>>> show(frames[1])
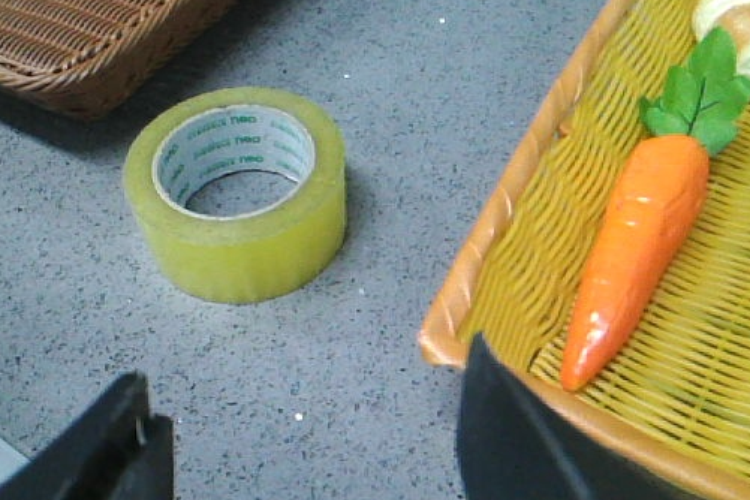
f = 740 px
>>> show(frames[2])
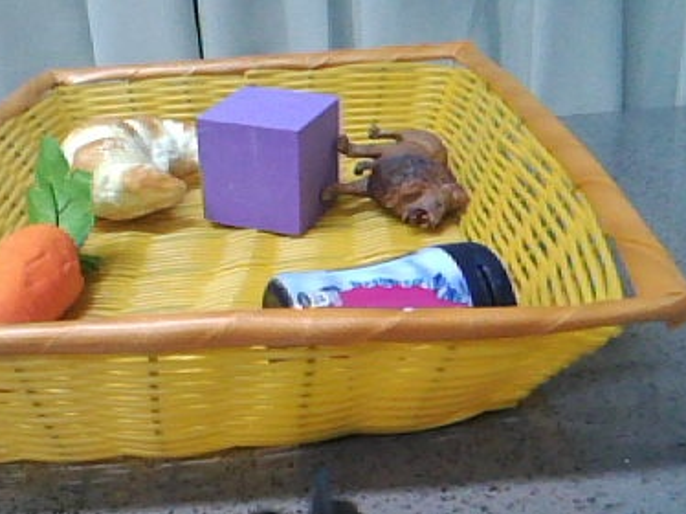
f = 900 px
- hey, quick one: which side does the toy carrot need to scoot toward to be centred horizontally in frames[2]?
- Right.
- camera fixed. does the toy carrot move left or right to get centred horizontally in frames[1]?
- Left.
